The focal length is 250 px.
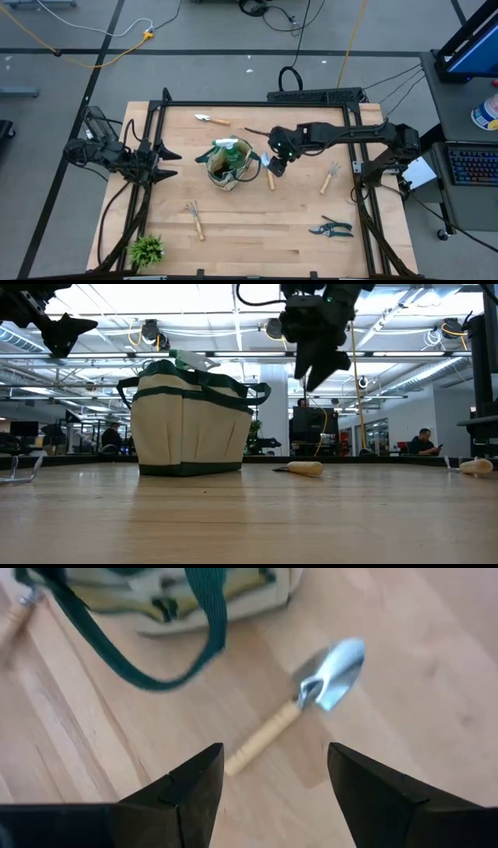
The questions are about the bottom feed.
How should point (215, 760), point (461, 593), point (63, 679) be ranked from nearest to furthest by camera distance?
point (215, 760) → point (461, 593) → point (63, 679)

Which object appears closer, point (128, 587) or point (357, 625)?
point (128, 587)

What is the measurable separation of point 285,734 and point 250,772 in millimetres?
51

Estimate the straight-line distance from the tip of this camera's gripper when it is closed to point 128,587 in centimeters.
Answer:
12.9

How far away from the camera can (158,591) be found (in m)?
0.150

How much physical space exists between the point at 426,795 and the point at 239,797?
21.1 cm

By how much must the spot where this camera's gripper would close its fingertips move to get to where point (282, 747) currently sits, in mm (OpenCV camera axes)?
(20, 19, 134)

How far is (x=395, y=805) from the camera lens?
0.206ft

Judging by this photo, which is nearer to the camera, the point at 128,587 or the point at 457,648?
the point at 128,587

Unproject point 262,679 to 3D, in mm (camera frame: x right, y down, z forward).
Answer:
(12, -29, 247)

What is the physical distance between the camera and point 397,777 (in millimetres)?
71

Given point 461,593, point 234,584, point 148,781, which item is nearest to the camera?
point 234,584

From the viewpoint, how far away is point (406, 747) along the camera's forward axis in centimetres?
21.8

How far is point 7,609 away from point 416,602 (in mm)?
479

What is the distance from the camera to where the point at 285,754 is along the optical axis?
243 mm

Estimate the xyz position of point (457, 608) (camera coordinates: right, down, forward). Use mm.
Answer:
(174, -84, 208)

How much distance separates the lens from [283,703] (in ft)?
0.796

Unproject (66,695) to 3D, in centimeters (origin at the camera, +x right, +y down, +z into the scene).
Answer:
(-22.6, -1.6, 30.5)

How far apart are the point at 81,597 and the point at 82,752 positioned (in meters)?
0.211

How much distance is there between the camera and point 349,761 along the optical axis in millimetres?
85

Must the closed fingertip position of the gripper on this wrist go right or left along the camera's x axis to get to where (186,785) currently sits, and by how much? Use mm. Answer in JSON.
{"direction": "left", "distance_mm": 28}

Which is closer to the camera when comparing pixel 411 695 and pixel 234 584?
pixel 234 584

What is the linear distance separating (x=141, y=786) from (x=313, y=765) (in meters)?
0.191

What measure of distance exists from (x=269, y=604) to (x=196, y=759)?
6.84 inches

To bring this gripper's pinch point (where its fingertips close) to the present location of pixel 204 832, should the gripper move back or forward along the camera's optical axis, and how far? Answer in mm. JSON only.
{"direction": "back", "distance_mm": 30}

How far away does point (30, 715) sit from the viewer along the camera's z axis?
0.319 m

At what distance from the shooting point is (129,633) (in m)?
0.283
